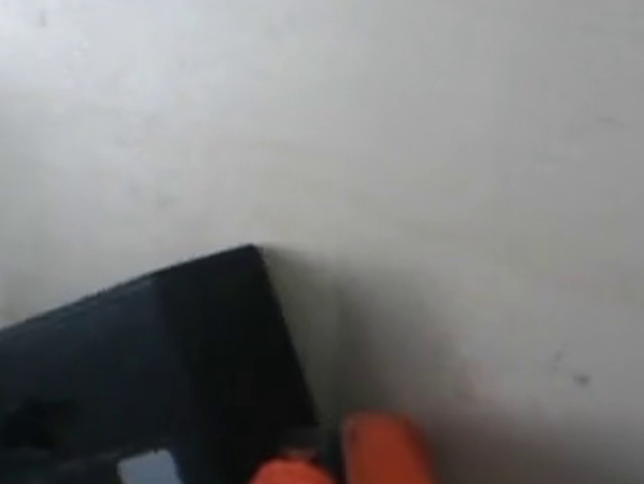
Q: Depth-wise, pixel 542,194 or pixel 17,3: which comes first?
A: pixel 542,194
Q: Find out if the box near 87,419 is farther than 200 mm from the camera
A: no
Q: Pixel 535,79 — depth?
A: 129 mm
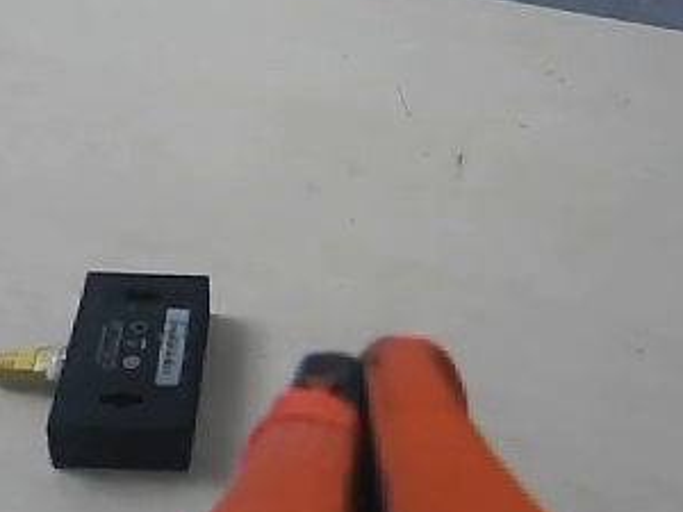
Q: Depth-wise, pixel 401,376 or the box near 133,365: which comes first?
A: pixel 401,376
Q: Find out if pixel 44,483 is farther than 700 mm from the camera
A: no
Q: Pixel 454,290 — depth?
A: 538 mm
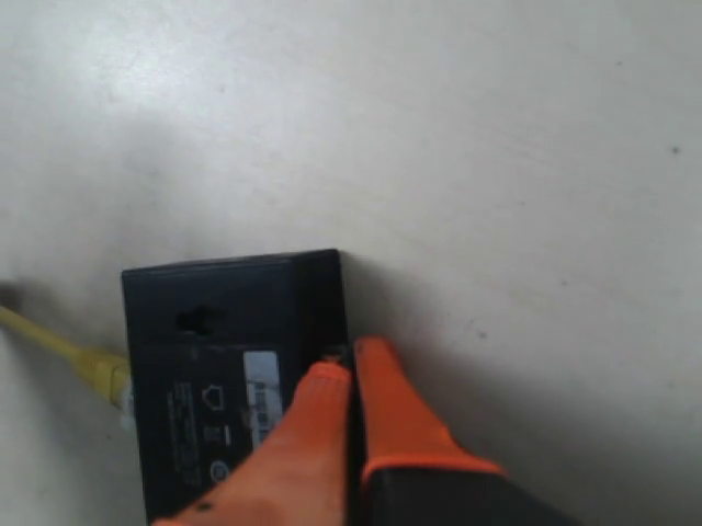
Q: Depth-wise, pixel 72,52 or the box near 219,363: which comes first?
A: the box near 219,363
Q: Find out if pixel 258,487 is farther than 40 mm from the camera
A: yes
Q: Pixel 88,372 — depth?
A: 168 mm
